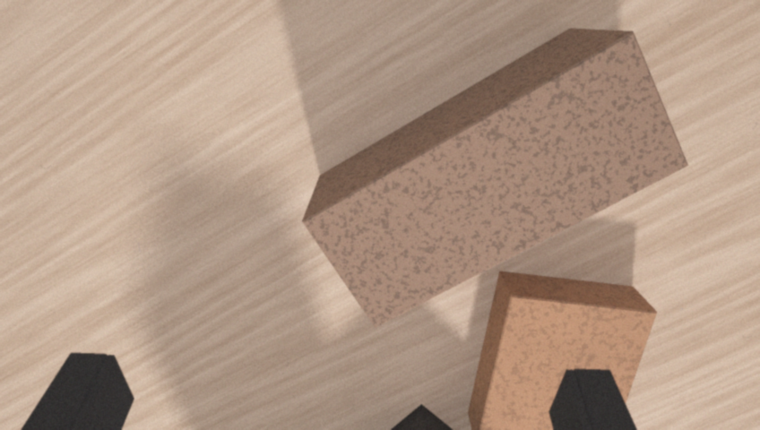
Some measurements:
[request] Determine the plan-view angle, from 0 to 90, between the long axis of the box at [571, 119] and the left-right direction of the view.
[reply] 31°.
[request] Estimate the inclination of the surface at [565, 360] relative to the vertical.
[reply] 90°.
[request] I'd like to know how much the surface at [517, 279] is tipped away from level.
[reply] 90°.
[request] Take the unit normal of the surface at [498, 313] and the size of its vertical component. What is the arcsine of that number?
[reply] 0°.
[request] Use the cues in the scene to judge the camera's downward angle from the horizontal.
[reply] 70°.
